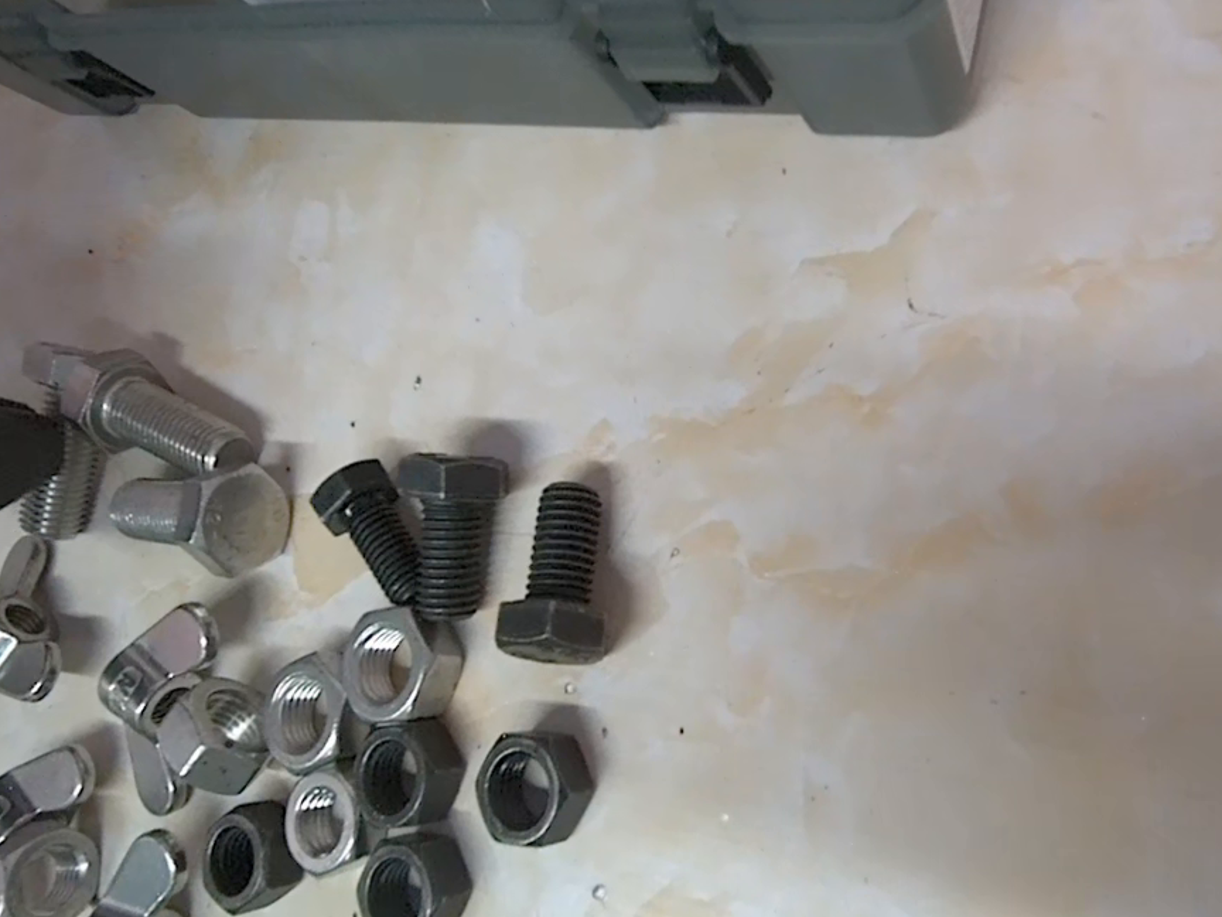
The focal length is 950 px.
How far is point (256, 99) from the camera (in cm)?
25.2
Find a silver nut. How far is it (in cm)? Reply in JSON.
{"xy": [403, 658], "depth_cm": 22.4}
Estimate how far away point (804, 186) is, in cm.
20.3
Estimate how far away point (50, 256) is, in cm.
30.3
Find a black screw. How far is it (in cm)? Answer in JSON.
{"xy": [355, 498], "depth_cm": 22.0}
